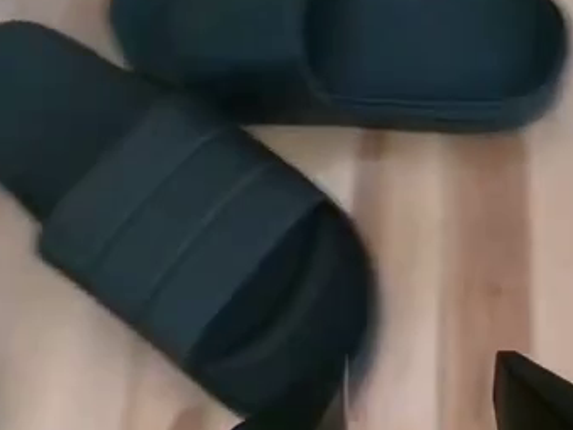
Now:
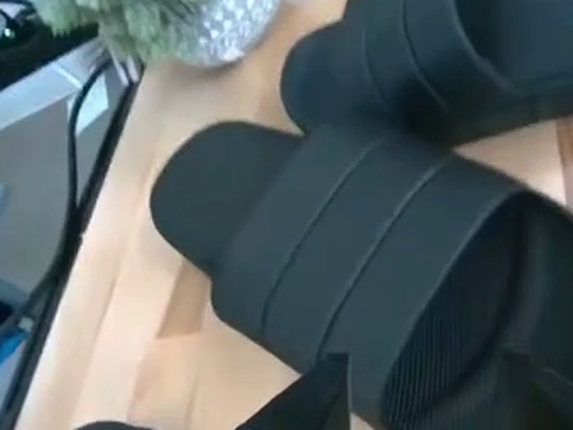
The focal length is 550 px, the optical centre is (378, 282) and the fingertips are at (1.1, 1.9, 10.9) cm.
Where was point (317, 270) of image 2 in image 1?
[150, 240]
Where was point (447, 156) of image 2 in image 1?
[269, 160]
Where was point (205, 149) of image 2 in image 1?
[7, 47]
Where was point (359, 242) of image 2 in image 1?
[190, 224]
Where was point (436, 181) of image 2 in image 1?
[259, 181]
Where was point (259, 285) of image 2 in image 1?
[93, 238]
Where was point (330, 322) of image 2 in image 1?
[158, 284]
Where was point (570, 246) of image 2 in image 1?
[346, 246]
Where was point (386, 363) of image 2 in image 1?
[202, 324]
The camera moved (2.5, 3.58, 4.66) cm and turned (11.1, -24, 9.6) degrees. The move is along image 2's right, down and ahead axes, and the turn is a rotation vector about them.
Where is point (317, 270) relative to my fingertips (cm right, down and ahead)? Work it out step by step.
Same point in image 1: (150, 240)
Lens distortion: small
With the camera's turn undone = (150, 240) rotated by (-11.1, 24, -9.6) degrees = (396, 365)
Shift in y = 365 - 270 = 95 px
Pixels from centre = 365 - 282 = 83 px
Depth = (focal length * move down - pixels from centre * move ahead) / shift = (550 * 3.58 - 83 * 4.66) / 95 = (1969 - 386.78) / 95 = 1582.22 / 95 = 16.7 cm
Right of the camera = (x - centre x) * depth / focal length = (317 - 378) * 16.7 / 550 = -1.9 cm
Down from the camera = (y - centre y) * depth / focal length = (270 - 282) * 16.7 / 550 = -0.4 cm
Offset = (right, down, depth) - fingertips = (-1.9, -0.4, 16.7) - (1.1, 1.9, 10.9) = (-3.0, -2.3, 5.8) cm
If I closed now, would that point be between the fingertips? no
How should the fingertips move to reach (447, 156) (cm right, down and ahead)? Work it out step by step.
Same point in image 1: (269, 160)
Lens distortion: small
With the camera's turn undone = (269, 160) rotated by (-11.1, 24, -9.6) degrees = (493, 269)
Shift in y = 269 - 156 = 113 px
Pixels from centre = 269 - 282 = -13 px
Depth = (focal length * move down - pixels from centre * move ahead) / shift = (550 * 3.58 - (-13) * 4.66) / 113 = (1969 - (-60.58)) / 113 = 2029.58 / 113 = 18.0 cm
Right of the camera = (x - centre x) * depth / focal length = (447 - 378) * 18.0 / 550 = 2.3 cm
Down from the camera = (y - centre y) * depth / focal length = (156 - 282) * 18.0 / 550 = -4.1 cm
Offset = (right, down, depth) - fingertips = (2.3, -4.1, 18.0) - (1.1, 1.9, 10.9) = (1.2, -6.0, 7.1) cm
If I closed now, would that point be between the fingertips? no
